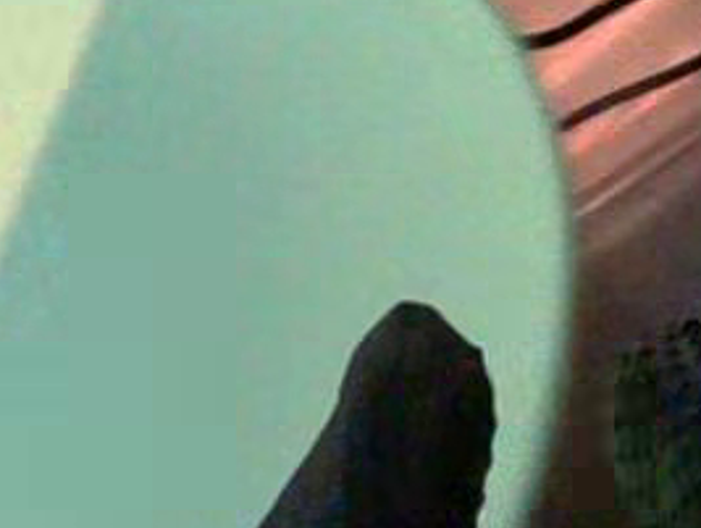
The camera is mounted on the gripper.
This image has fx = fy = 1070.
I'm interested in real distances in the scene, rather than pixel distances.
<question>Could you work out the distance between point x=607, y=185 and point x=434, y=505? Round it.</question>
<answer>Around 13 in, point to point.</answer>
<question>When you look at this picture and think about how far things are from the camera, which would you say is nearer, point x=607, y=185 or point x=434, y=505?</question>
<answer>Point x=434, y=505, it seems.</answer>
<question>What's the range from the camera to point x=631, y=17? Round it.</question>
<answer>It's roughly 17 in from the lens.</answer>
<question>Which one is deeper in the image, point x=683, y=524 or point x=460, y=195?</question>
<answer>The more distant is point x=460, y=195.</answer>
